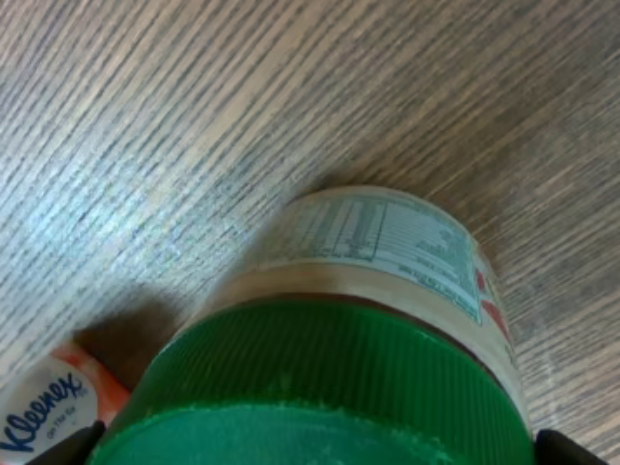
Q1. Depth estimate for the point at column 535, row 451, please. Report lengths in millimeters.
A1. 91 millimeters

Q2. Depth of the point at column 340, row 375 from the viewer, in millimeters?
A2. 68 millimeters

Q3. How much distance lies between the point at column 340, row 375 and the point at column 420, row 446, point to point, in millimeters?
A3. 12 millimeters

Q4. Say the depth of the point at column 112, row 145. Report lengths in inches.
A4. 5.8 inches

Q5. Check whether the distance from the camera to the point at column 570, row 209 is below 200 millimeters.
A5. yes

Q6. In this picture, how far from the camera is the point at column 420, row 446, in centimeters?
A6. 6.3 centimeters

